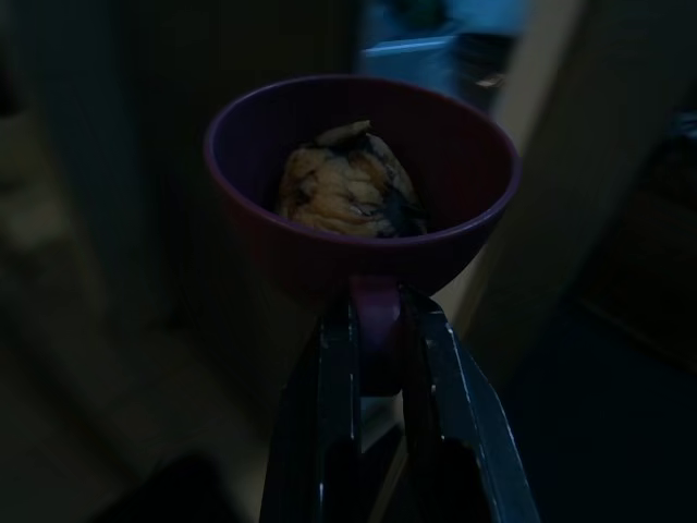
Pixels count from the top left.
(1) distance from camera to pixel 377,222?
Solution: 0.145 meters from the camera.
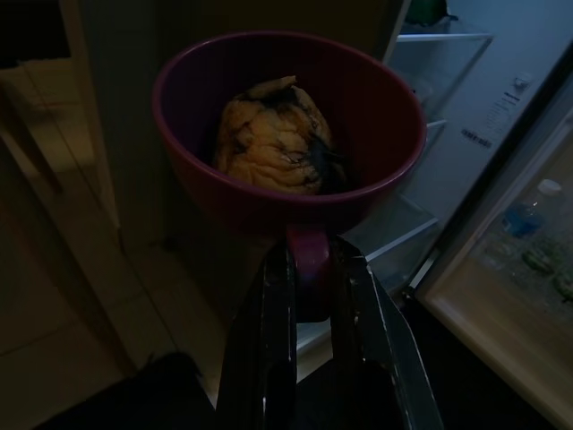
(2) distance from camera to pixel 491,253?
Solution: 0.680 meters from the camera.
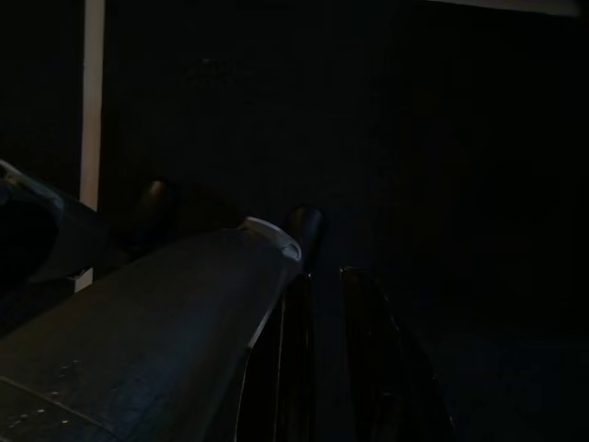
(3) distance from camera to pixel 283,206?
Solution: 0.642 meters from the camera.
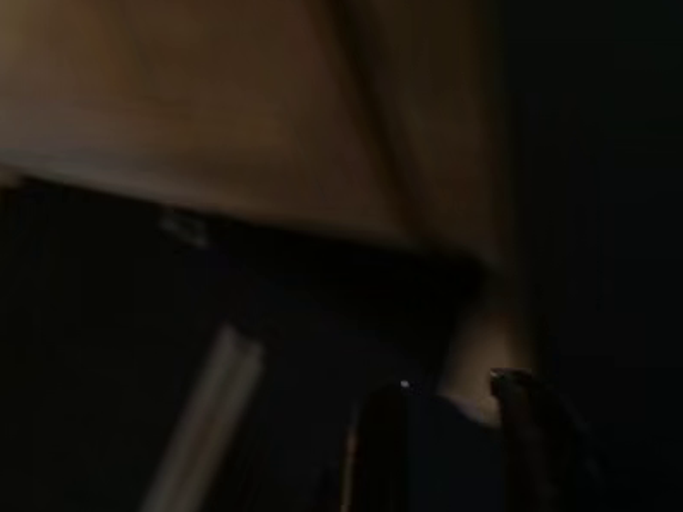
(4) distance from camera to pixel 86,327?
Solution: 0.979 meters from the camera.
